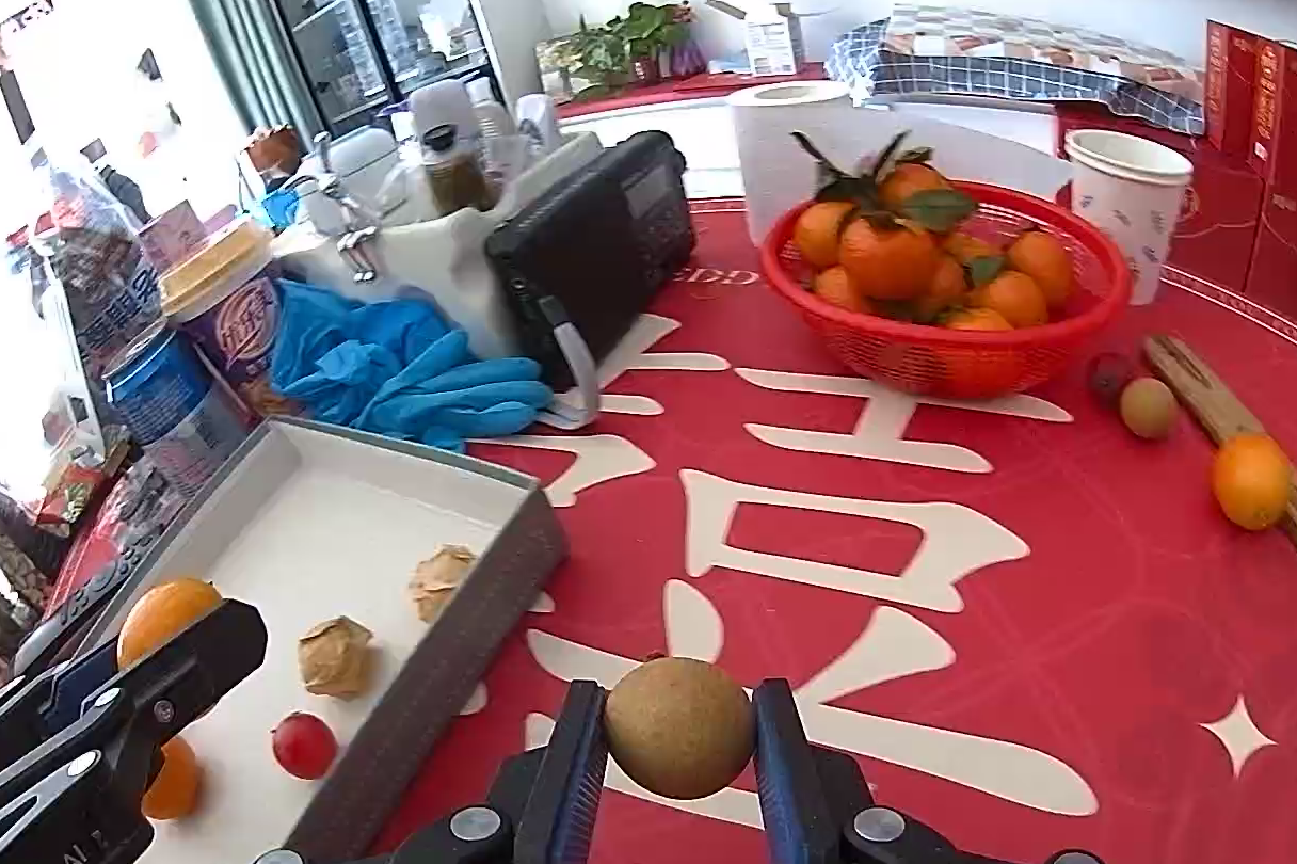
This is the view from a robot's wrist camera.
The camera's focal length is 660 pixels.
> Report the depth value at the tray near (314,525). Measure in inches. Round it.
11 in.
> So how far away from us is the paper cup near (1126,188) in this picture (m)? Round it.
0.24 m.
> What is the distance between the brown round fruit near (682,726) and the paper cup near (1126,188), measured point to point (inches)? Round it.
13 in.
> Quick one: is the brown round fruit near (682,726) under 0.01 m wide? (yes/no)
No.
